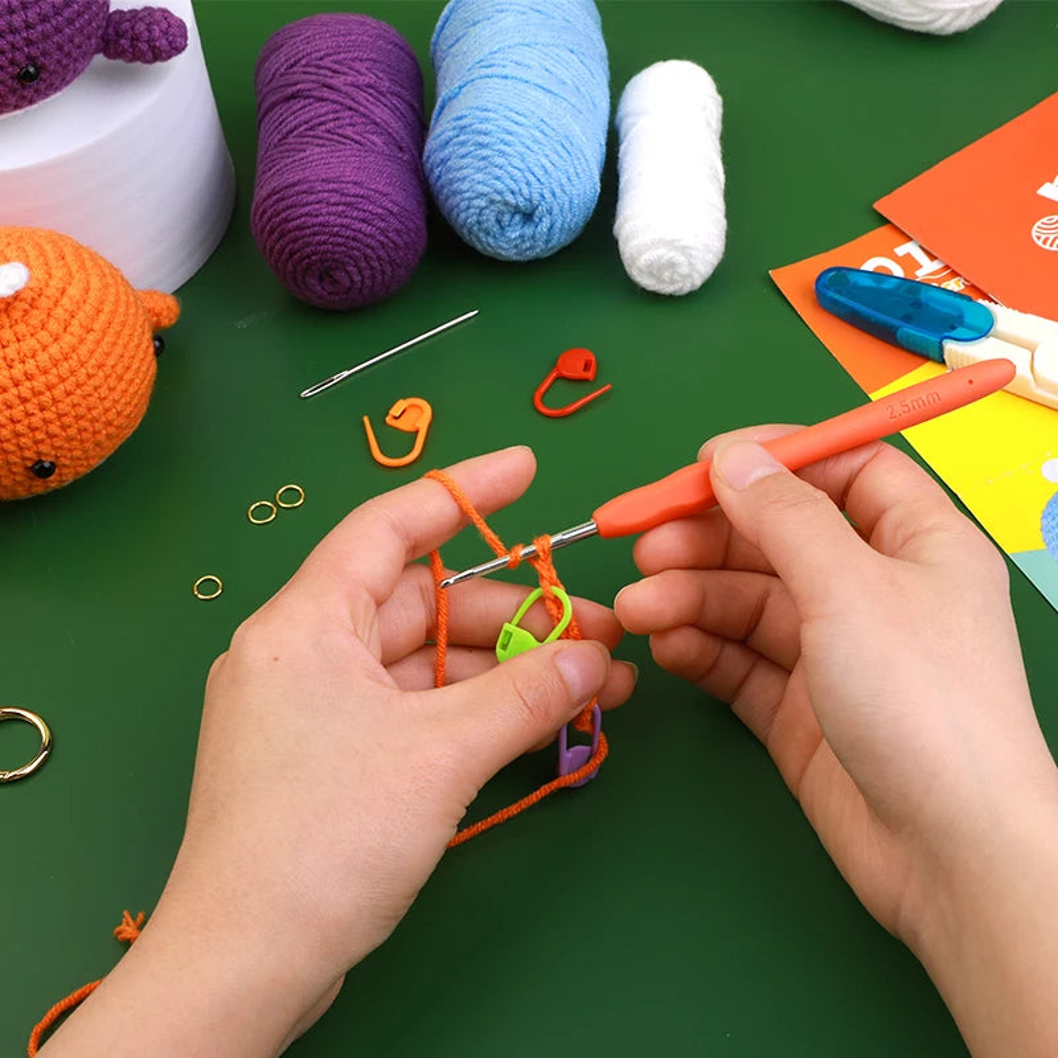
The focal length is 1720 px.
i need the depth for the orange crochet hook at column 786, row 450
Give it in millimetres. 397 millimetres
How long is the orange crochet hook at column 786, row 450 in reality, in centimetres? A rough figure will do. 14 centimetres
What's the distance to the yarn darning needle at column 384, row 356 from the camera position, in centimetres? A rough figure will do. 49 centimetres
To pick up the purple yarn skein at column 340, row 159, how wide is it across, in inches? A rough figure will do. 2 inches
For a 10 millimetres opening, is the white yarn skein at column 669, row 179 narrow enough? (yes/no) no
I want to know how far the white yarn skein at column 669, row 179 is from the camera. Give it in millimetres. 481 millimetres
